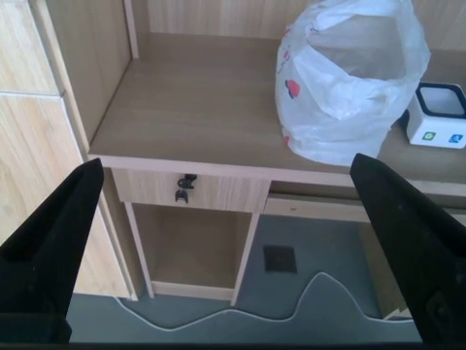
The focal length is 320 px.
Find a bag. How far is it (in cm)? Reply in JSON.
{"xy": [351, 87], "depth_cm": 40.6}
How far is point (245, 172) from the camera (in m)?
0.536
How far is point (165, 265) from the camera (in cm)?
100.3
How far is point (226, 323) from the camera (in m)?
1.014
